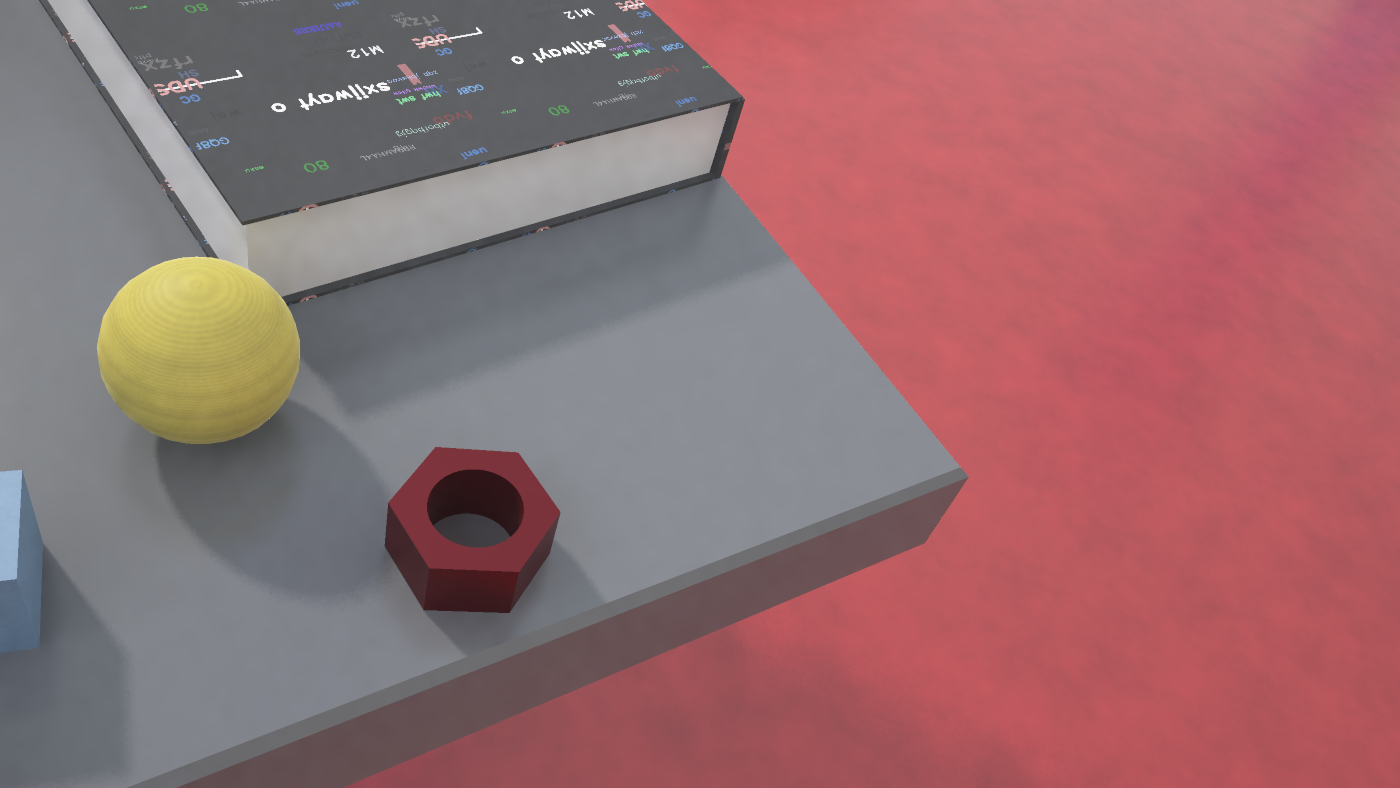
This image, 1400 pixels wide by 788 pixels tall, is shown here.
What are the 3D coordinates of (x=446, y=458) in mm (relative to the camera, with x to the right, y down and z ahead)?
(-45, 12, 210)

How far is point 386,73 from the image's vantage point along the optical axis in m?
0.261

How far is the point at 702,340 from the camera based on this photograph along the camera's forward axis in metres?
0.266

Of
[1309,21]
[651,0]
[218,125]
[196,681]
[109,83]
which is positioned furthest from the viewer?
[1309,21]

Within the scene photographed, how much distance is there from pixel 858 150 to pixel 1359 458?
70.5 cm

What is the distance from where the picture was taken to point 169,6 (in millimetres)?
258

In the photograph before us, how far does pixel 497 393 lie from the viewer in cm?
24.1

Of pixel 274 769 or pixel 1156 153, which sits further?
pixel 1156 153

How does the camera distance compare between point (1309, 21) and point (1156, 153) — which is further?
point (1309, 21)

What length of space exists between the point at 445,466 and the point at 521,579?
0.025 m

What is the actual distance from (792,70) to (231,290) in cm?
151.4

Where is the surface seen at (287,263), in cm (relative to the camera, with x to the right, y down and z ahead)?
(-8.3, -2.6, 23.7)

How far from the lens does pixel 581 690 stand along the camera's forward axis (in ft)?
3.083

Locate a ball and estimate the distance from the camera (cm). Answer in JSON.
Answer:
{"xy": [198, 350], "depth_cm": 19.4}

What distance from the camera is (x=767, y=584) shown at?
24.5cm

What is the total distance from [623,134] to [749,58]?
4.651 ft

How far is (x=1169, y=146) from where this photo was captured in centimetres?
175.1

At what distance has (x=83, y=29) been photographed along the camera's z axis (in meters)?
0.270
